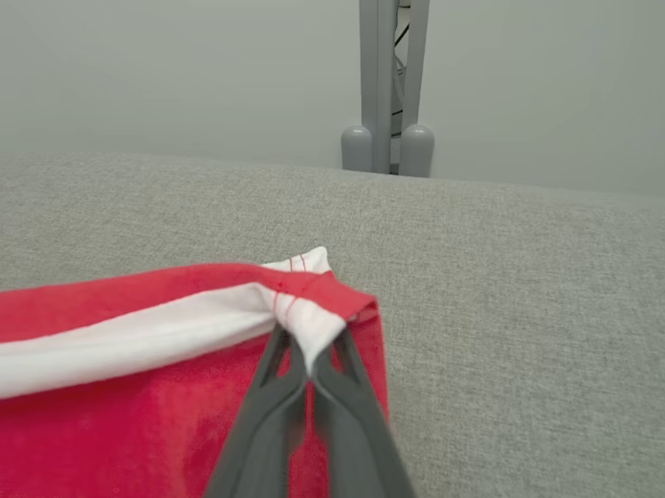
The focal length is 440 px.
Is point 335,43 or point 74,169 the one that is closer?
point 74,169

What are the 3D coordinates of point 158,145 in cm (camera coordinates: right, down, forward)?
(-25.6, -15.2, 62.8)

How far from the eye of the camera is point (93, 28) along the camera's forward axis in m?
0.512

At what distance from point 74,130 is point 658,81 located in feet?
2.420

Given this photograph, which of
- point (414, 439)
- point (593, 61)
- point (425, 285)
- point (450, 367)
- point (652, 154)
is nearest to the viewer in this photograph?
point (414, 439)

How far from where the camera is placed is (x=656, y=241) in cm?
23.1

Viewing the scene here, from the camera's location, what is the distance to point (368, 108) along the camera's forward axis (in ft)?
1.706

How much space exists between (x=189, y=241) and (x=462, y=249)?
0.142m

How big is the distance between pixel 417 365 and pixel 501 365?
0.033 meters

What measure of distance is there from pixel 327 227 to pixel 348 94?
0.318 metres

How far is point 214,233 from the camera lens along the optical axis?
0.779 ft

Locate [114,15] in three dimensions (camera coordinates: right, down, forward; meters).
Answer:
(-0.258, -0.276, 0.496)

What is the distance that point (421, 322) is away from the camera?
192 millimetres

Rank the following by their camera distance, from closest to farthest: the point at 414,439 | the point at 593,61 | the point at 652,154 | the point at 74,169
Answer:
the point at 414,439
the point at 74,169
the point at 593,61
the point at 652,154

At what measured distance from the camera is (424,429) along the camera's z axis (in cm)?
15.7

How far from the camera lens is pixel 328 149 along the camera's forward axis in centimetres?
57.1

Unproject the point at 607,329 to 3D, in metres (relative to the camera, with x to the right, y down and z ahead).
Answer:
(0.113, 0.033, 0.189)

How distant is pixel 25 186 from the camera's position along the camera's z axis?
0.283 metres

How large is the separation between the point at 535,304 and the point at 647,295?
0.051m

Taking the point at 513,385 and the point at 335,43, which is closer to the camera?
the point at 513,385

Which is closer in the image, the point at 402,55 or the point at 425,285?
the point at 425,285

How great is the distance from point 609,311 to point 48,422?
223mm

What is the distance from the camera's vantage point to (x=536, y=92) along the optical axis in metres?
0.470
